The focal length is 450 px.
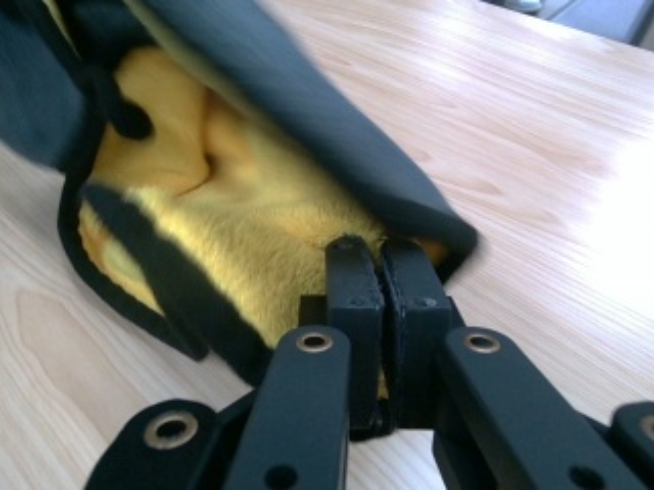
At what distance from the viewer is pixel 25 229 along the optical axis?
0.255m

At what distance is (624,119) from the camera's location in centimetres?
31.4

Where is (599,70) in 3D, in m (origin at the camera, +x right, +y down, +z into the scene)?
(0.224, -0.144, 0.359)

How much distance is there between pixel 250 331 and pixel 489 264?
144mm

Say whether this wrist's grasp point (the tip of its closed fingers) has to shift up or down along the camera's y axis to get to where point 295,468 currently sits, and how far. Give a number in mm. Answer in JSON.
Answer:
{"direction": "down", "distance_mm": 19}

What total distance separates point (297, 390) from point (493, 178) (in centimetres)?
24.7

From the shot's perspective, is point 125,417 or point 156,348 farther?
point 156,348

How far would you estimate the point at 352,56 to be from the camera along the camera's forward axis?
0.377 metres

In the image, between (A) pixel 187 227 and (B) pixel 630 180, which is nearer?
(A) pixel 187 227

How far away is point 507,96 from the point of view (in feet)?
1.096

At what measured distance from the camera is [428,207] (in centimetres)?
11.8

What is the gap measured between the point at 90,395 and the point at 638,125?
14.74 inches

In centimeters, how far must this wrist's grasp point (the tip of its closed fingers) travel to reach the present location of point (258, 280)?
4.5

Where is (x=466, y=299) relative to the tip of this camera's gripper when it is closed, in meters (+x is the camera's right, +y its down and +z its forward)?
(0.059, 0.020, 0.106)

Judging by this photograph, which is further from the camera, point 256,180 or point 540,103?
point 540,103

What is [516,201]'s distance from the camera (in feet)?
0.862

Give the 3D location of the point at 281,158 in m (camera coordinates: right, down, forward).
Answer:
(-0.016, -0.031, 0.157)

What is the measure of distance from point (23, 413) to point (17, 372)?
0.069 ft

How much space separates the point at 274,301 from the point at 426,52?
322 mm

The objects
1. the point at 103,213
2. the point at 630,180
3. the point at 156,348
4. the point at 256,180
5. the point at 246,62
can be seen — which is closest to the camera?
the point at 246,62

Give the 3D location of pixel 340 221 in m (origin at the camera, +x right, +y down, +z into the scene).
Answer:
(0.004, -0.007, 0.138)

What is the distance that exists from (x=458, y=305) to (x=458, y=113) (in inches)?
6.54

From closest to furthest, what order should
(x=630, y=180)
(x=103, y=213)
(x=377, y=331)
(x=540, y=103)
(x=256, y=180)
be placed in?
1. (x=377, y=331)
2. (x=256, y=180)
3. (x=103, y=213)
4. (x=630, y=180)
5. (x=540, y=103)

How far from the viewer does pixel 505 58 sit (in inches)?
14.65

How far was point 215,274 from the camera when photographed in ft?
0.508

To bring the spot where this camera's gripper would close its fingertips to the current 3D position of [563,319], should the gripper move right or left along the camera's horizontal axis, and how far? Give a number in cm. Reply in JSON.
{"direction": "right", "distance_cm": 10.2}

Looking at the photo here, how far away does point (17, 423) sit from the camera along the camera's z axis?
7.26 inches
